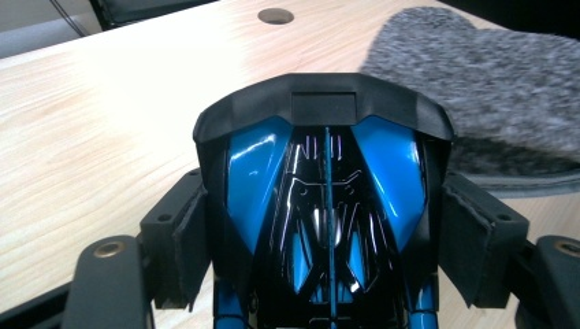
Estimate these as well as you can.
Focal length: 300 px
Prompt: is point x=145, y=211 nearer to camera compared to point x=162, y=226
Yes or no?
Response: no

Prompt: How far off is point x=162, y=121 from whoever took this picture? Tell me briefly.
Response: The estimated depth of point x=162, y=121 from the camera is 10.3 inches.

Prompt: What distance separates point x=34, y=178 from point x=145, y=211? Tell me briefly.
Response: The distance from point x=34, y=178 to point x=145, y=211 is 3.6 inches.

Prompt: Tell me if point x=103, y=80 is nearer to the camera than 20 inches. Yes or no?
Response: yes

